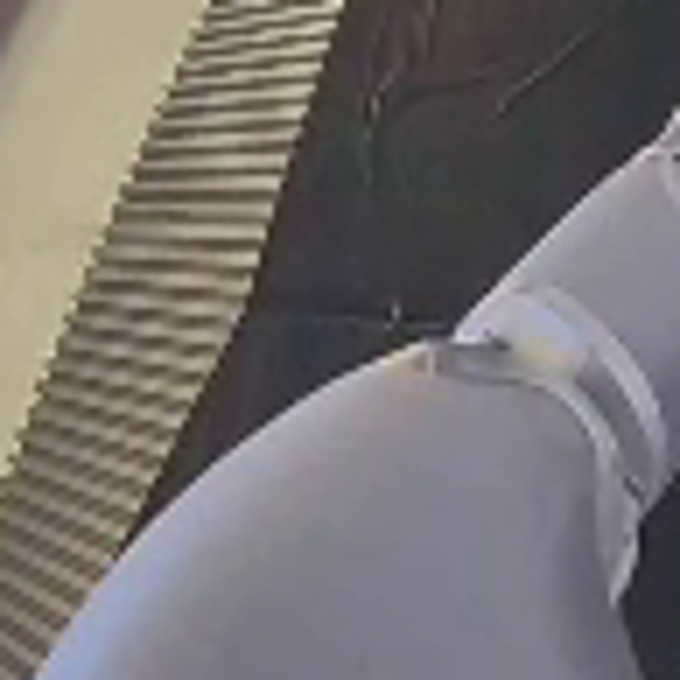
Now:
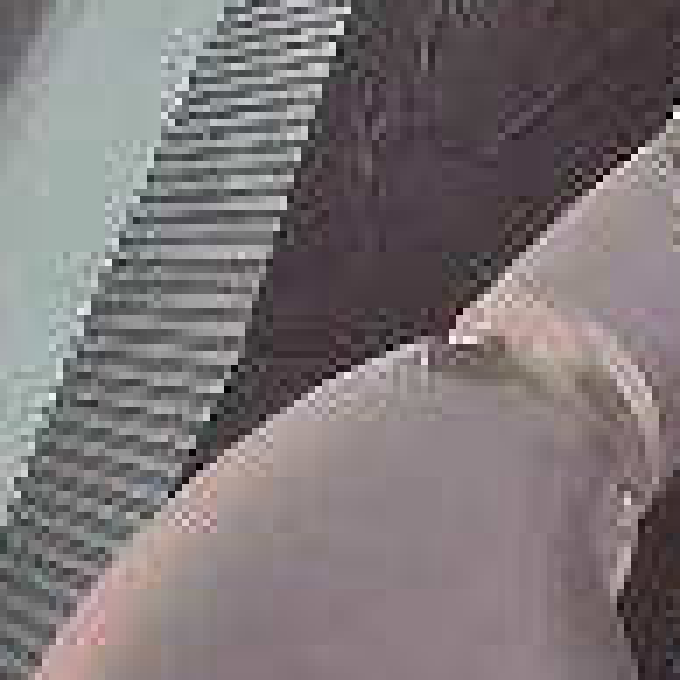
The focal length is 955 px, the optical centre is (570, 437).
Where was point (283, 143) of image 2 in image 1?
[287, 99]
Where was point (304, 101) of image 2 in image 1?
[309, 57]
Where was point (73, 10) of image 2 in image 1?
out of view
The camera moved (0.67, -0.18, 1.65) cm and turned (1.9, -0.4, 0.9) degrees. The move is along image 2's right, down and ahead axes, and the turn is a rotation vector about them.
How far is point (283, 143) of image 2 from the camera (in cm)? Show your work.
Match in image 1: (287, 99)
Lens distortion: too large to triangulate
Depth ~ 140.2 cm
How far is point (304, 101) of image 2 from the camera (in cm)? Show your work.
Match in image 1: (309, 57)
Lens distortion: too large to triangulate
Depth ~ 141.0 cm
